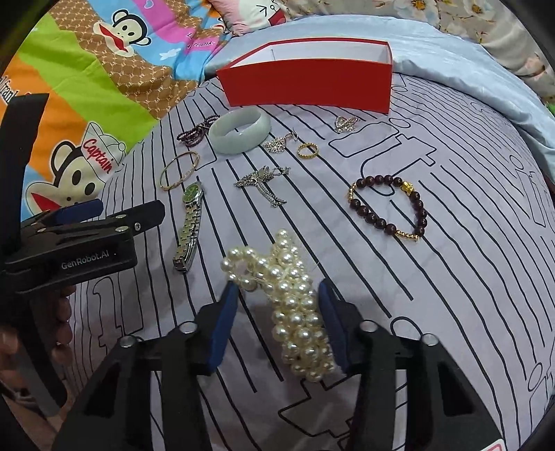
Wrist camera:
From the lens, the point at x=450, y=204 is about 13.2 centimeters away.
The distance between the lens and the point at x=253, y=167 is 19.8 centimeters.
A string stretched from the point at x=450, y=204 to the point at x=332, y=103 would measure 17.9 centimeters.
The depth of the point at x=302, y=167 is 18.4 centimeters.
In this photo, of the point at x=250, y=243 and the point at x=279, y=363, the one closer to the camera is the point at x=279, y=363.
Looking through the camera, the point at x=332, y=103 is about 22.3 centimeters away.
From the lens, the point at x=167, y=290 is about 15.3 centimeters away.
